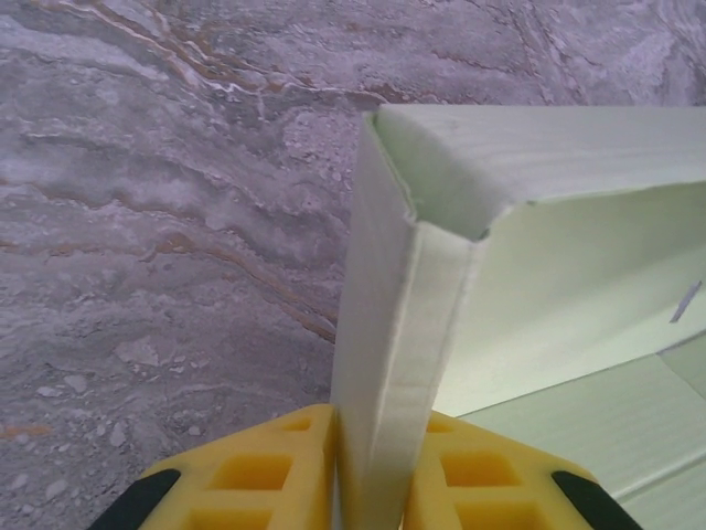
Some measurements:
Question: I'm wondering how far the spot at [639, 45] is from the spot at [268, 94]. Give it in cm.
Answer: 32.4 centimetres

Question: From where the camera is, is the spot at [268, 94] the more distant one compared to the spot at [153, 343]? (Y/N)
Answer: Y

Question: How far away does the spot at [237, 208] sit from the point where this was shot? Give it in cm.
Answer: 14.6 centimetres

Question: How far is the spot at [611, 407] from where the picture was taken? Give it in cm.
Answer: 15.7 centimetres

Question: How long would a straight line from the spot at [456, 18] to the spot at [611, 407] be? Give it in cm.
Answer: 21.6 centimetres

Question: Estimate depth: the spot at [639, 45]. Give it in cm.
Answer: 33.7 centimetres

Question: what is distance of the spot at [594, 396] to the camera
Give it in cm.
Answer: 16.0 centimetres

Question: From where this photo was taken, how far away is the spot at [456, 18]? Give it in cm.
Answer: 24.6 centimetres

